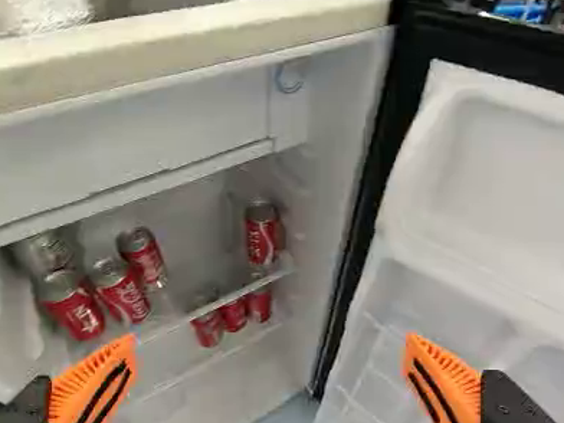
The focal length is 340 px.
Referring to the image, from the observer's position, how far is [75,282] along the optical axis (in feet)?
1.451

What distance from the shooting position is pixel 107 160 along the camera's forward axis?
0.322 meters

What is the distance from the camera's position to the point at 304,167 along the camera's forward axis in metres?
0.479

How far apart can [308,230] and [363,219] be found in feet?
0.388

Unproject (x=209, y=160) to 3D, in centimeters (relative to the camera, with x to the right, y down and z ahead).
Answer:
(-8.2, -5.5, 39.8)

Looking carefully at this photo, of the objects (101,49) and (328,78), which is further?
(328,78)

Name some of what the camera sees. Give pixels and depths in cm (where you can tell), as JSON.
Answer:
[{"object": "see-through shelf", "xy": [173, 325]}, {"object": "white box", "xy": [69, 169], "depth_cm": 30.6}]

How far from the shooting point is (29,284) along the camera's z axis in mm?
456

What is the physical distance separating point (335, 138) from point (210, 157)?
142mm

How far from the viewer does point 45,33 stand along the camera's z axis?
0.680ft

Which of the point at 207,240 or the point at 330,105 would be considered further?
the point at 207,240

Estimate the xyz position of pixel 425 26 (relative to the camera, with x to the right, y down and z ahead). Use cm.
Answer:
(10.8, -13.7, 28.8)

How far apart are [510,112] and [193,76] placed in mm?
229

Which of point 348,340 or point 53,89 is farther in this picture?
point 348,340

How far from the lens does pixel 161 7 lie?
0.264 meters

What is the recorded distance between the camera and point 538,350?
11.09 inches

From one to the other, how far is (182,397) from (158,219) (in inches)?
16.30

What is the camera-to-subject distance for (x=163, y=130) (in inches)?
13.33
